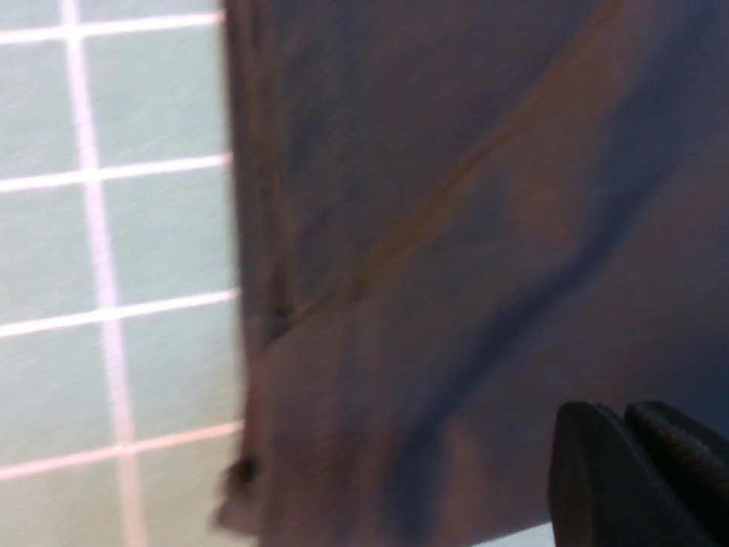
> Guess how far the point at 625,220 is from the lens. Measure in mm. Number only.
223
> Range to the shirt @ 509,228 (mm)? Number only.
215
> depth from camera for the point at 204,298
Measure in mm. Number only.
203
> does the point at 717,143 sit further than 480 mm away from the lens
No
